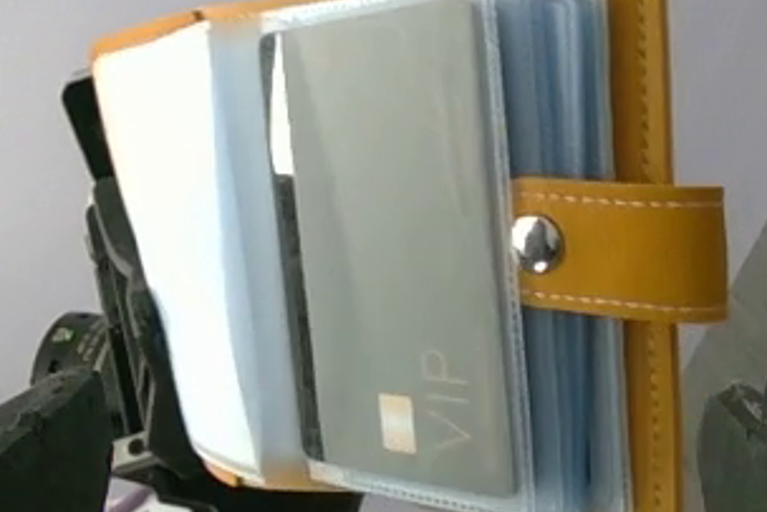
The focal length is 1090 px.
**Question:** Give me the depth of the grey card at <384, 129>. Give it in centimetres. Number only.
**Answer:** 18.4

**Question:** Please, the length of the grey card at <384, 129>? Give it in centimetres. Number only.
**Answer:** 8.2

